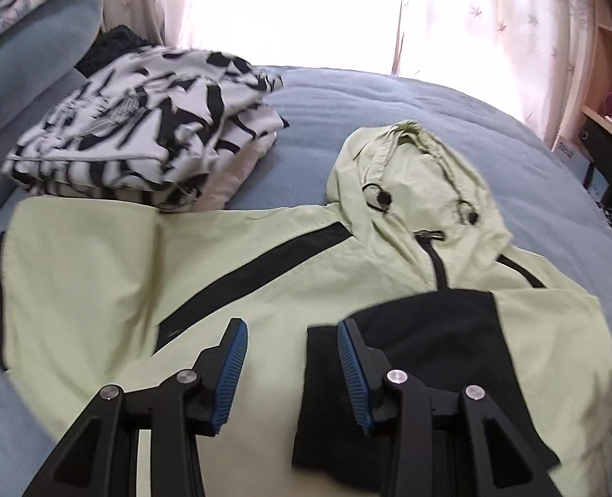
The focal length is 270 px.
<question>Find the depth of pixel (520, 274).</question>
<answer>24.6 centimeters.</answer>
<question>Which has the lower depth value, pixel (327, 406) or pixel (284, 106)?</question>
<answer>Pixel (327, 406).</answer>
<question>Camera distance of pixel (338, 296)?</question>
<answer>21.5 centimeters.</answer>
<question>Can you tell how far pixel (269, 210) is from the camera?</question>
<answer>28.3 centimeters.</answer>
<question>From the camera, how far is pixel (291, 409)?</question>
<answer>16.1 centimeters.</answer>
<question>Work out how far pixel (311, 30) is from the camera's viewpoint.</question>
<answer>99.8 centimeters.</answer>
